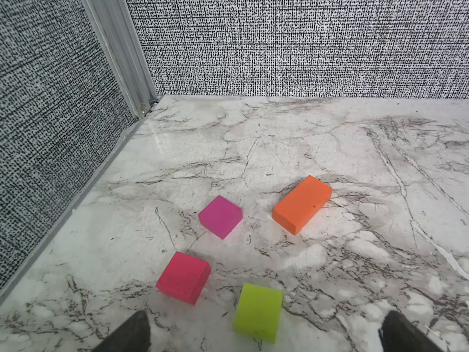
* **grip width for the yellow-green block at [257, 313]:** 1.2 in
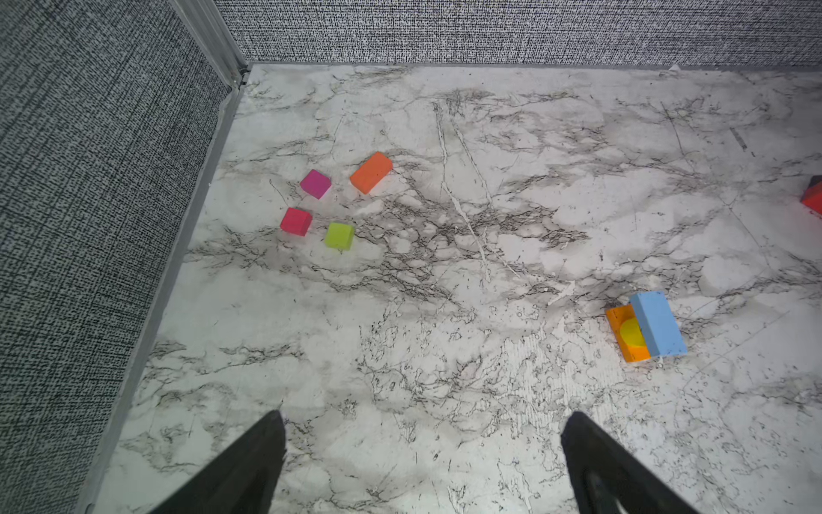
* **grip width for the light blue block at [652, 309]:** 1.3 in
